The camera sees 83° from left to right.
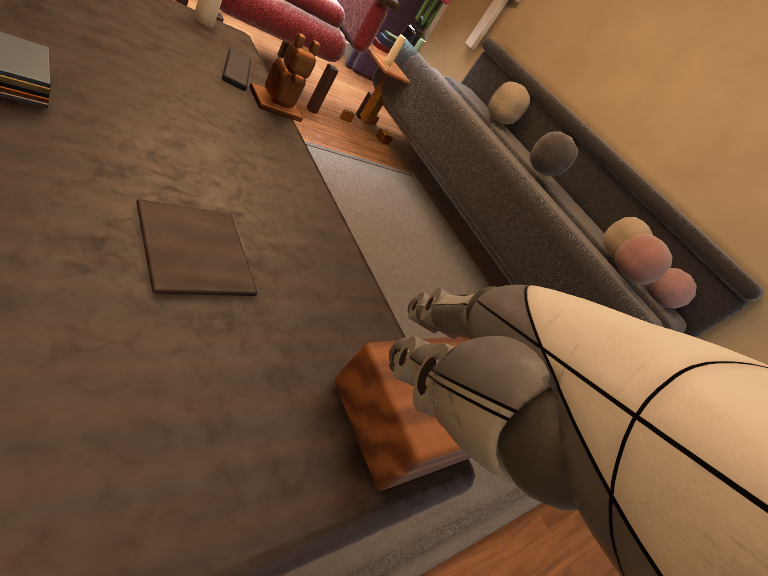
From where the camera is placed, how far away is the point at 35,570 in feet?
1.000

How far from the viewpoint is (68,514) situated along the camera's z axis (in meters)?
0.334

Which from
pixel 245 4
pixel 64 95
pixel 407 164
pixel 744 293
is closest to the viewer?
pixel 64 95

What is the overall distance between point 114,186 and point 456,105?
2.554 metres

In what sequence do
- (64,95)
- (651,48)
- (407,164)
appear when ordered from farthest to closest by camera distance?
(407,164) → (651,48) → (64,95)

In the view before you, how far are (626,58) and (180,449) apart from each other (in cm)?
353.1

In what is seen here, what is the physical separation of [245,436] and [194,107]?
2.131 ft

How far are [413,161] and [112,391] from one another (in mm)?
3486

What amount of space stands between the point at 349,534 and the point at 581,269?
196.6 centimetres

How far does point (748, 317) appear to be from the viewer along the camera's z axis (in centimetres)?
238.6

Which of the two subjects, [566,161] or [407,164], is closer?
[566,161]

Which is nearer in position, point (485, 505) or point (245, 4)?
point (485, 505)

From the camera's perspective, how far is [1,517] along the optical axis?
313 mm

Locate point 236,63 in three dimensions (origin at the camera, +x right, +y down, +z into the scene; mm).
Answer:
(-344, -523, 1006)

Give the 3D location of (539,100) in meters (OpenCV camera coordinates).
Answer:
(1.149, -1.386, 3.187)

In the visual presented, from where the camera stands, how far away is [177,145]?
710mm

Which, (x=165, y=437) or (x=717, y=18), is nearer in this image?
(x=165, y=437)

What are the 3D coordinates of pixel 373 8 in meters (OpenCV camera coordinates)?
(-0.067, -1.791, 2.764)

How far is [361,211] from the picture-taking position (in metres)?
2.539

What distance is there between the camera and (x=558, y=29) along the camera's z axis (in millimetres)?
3275

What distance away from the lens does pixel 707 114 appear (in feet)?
8.398

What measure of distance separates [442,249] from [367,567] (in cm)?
194.4

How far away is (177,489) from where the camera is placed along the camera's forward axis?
386mm
